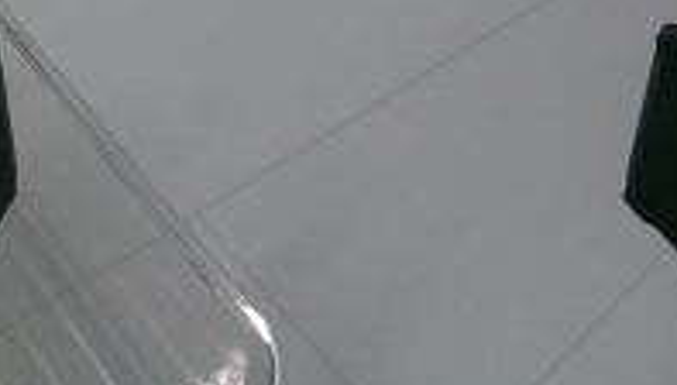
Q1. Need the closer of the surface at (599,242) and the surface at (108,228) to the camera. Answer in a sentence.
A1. Comparing the surface at (599,242) and the surface at (108,228), the smaller distance from the camera belongs to the surface at (108,228).

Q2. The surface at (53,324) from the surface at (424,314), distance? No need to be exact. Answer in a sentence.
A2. The direct distance between the surface at (53,324) and the surface at (424,314) works out to 9 centimetres.

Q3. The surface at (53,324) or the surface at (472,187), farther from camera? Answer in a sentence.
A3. Of the surface at (53,324) and the surface at (472,187), the more distant from the viewpoint is the surface at (472,187).

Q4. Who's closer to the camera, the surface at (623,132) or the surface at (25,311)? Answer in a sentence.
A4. In the comparison between the surface at (623,132) and the surface at (25,311), the closer to the camera is the surface at (25,311).

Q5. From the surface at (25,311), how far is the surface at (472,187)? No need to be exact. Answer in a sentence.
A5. The distance from the surface at (25,311) to the surface at (472,187) is 13 centimetres.

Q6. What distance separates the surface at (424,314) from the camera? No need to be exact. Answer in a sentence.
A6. From the lens, the surface at (424,314) is about 20 centimetres away.

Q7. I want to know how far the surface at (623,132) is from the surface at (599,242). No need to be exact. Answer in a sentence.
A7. The real-world distance between the surface at (623,132) and the surface at (599,242) is approximately 5 centimetres.

